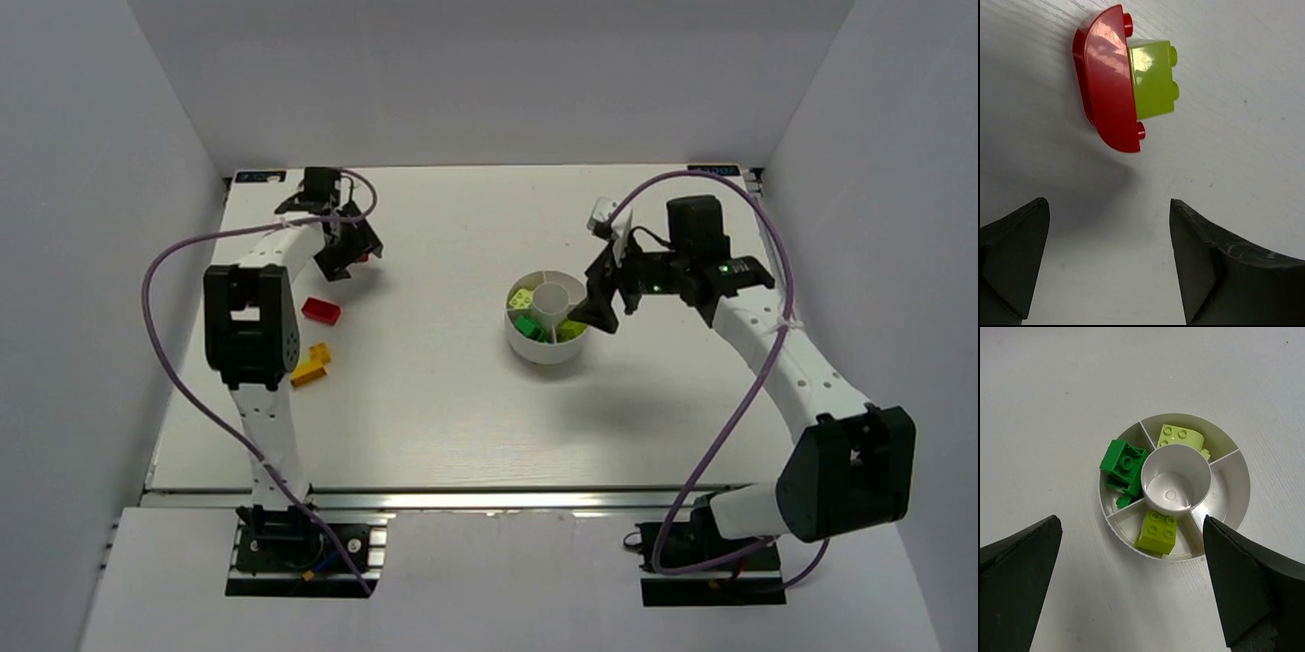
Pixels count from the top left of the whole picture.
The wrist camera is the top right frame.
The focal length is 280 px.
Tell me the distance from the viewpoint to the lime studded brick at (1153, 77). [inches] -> 4.9 in
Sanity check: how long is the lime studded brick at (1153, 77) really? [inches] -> 1.3 in
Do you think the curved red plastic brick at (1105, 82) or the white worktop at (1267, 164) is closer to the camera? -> the curved red plastic brick
